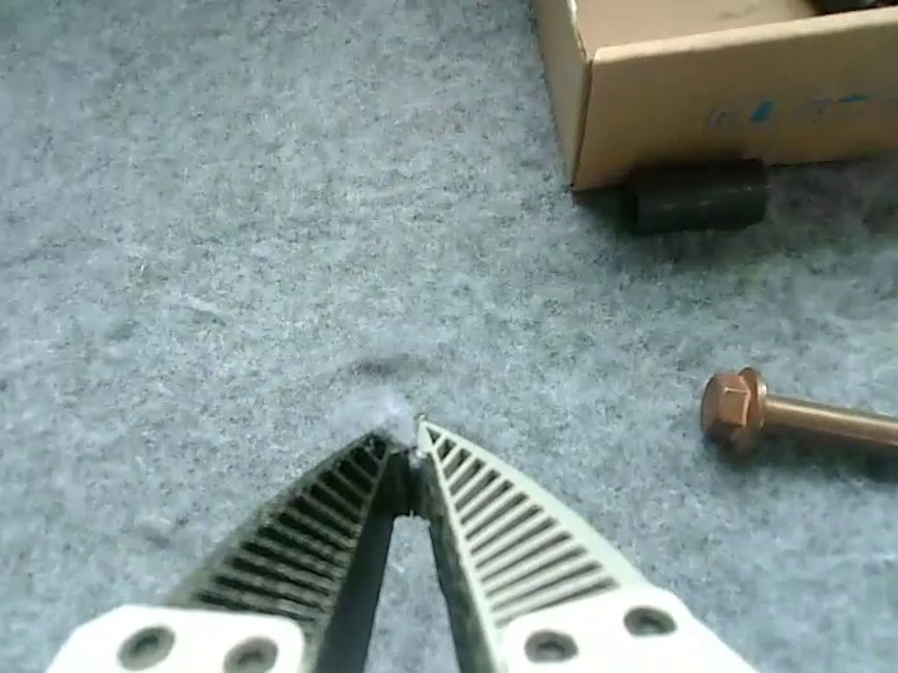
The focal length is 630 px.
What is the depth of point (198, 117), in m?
0.218
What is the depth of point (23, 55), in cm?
24.1
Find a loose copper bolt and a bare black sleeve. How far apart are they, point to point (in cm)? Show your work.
Loose copper bolt: at (785, 415), depth ≈ 14.8 cm
Bare black sleeve: at (698, 194), depth ≈ 16.9 cm
Offset across the image ≈ 5.8 cm
Depth offset = 16.9 - 14.8 = 2.1 cm
Straight-line distance = √(offset across the image² + depth offset²) = √(5.8² + 2.1²) = 6.2 cm
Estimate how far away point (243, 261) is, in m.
0.194
